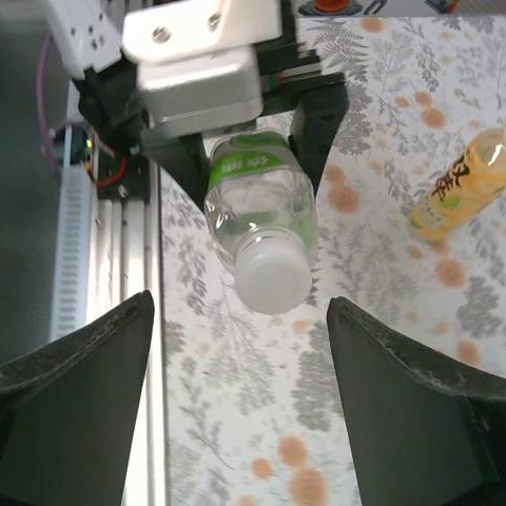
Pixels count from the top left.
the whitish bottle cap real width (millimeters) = 32
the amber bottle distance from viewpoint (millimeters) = 433
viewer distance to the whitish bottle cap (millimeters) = 172
